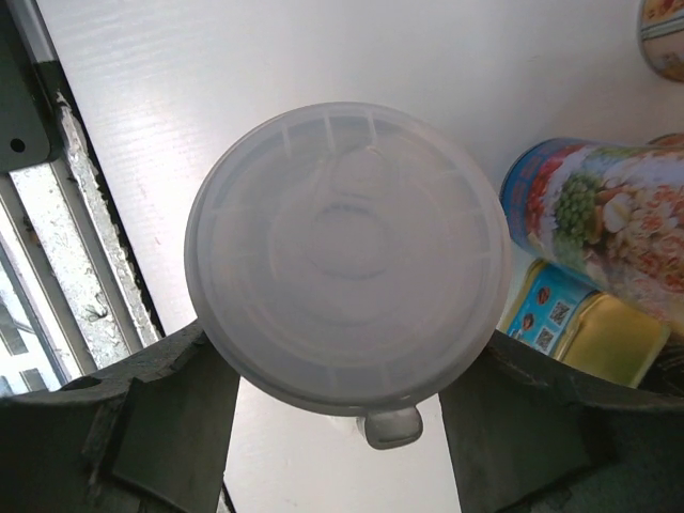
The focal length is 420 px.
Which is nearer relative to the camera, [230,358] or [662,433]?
[662,433]

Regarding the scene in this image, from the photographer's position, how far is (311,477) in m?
0.27

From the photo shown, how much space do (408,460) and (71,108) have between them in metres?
0.28

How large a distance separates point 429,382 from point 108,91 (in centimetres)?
20.0

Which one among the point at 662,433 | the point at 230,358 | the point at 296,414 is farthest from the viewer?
the point at 296,414

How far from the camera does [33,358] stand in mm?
227

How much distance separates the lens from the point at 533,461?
69 mm

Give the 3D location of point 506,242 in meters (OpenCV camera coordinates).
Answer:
(0.035, -0.003, 0.091)

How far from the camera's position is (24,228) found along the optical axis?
0.695 feet

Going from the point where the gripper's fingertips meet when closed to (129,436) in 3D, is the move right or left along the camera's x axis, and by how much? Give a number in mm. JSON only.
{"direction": "left", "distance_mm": 31}

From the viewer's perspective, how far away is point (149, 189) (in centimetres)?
21.0

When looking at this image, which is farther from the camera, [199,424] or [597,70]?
[597,70]

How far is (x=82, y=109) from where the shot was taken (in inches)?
7.76

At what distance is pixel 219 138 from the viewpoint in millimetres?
206

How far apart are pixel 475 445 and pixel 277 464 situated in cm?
20.1

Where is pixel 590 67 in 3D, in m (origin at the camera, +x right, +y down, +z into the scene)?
(0.126, -0.097, 0.213)

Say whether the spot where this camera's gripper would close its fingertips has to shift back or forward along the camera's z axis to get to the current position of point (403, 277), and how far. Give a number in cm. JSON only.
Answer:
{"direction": "back", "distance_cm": 6.2}

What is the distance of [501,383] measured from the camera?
0.270 ft

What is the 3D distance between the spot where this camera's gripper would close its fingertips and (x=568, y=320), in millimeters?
121

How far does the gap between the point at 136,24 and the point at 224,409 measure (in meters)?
0.18

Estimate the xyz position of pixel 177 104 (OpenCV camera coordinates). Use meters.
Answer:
(-0.081, -0.073, 0.200)

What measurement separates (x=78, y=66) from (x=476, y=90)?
19.1cm

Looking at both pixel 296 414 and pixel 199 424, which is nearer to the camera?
pixel 199 424

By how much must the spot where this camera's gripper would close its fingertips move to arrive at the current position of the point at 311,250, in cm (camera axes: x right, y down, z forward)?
(-0.5, -1.8, -6.2)

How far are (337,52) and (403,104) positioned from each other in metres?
0.04

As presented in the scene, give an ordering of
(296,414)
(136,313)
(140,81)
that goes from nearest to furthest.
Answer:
(140,81) → (136,313) → (296,414)

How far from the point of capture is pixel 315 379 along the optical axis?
0.270 feet
